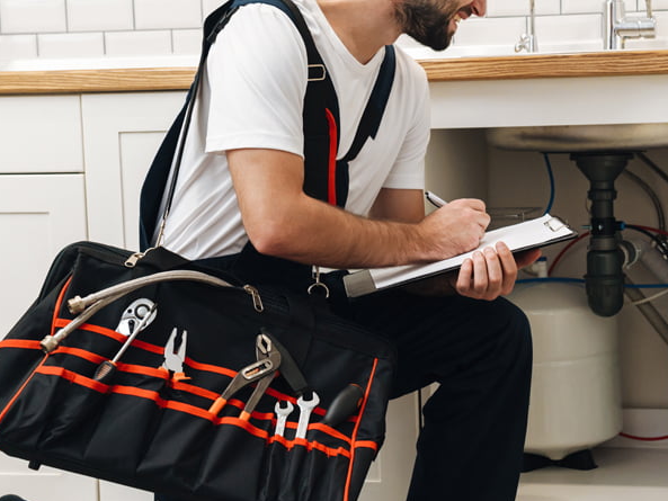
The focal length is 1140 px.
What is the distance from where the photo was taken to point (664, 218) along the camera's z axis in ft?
7.70

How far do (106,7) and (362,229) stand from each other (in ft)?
4.20

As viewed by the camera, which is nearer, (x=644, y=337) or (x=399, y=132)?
(x=399, y=132)

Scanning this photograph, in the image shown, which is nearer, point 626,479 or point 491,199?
point 626,479

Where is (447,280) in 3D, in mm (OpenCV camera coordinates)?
(162, 43, 1616)

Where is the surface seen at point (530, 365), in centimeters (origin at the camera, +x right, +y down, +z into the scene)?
(29, 17, 166)

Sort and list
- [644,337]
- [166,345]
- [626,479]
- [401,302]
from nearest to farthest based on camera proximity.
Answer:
[166,345] → [401,302] → [626,479] → [644,337]

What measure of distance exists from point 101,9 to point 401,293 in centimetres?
122

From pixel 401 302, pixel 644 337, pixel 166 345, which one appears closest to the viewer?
pixel 166 345

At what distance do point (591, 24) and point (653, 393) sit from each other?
792 millimetres

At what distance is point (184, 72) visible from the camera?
184 cm

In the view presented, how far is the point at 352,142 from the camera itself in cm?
158

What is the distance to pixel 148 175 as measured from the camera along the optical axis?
1564 mm

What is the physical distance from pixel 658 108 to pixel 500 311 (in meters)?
0.39

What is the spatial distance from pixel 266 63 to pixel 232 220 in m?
0.24

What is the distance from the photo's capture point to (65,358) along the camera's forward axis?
1362 mm

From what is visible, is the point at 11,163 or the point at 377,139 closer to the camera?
the point at 377,139

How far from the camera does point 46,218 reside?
6.42 feet

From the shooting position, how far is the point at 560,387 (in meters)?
2.03

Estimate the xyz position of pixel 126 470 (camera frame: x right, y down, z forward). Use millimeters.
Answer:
(-239, 255, 1348)

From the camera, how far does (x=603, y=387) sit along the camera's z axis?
81.8 inches

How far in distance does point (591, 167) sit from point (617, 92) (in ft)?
1.20

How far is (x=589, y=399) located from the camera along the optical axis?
2053 mm
